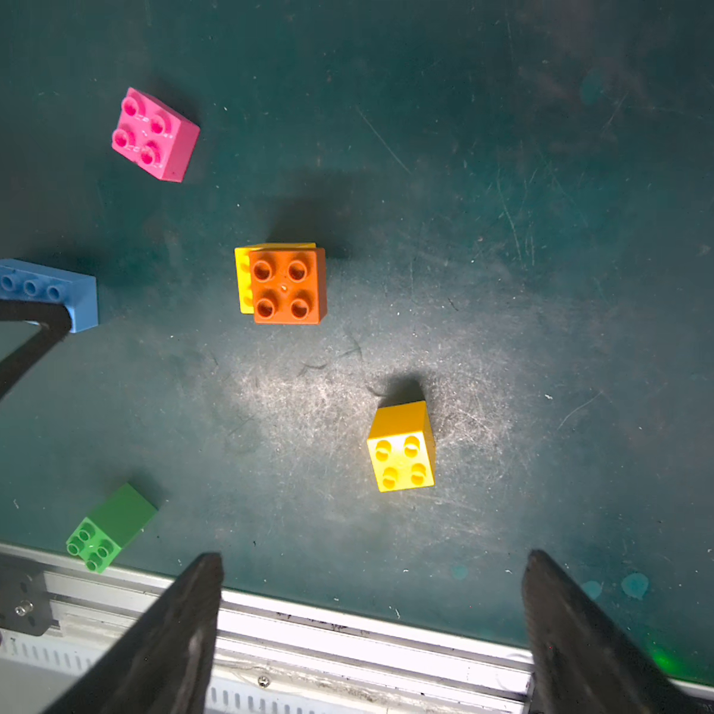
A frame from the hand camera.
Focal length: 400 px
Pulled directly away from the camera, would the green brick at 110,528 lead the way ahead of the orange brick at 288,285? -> yes
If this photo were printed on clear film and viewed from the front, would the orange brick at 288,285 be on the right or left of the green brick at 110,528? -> right
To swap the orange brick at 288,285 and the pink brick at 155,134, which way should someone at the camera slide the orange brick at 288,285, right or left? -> left
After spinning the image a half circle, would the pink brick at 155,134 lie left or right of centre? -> right
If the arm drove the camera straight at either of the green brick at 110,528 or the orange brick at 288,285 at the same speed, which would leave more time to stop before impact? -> the green brick
